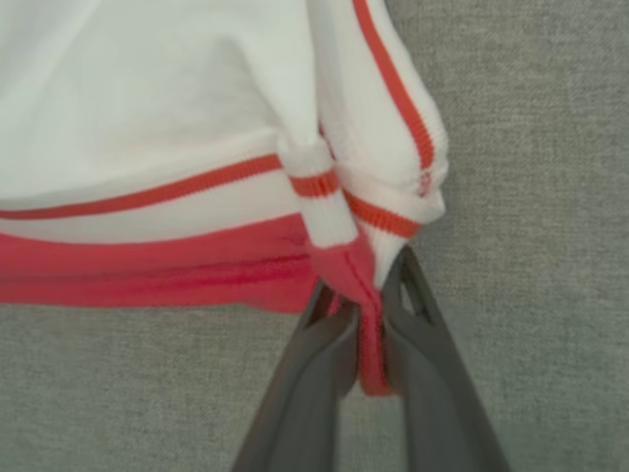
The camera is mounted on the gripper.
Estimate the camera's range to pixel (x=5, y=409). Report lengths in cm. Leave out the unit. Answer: 17.1
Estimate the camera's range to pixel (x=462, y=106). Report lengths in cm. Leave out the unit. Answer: 12.1
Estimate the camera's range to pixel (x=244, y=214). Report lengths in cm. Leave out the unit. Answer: 12.3
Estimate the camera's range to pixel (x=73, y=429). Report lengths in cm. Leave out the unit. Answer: 16.4
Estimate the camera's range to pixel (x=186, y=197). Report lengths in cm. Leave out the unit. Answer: 12.3
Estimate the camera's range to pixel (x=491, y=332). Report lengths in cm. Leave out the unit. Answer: 12.2
